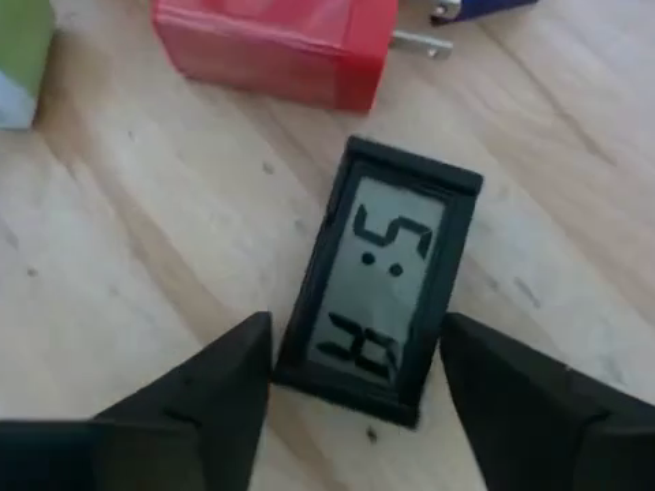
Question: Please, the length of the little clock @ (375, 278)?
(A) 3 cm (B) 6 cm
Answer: B

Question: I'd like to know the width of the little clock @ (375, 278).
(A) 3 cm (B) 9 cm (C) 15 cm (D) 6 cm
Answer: A

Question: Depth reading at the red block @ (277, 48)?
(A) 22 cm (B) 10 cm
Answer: B

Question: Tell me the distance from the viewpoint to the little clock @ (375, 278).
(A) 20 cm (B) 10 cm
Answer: B

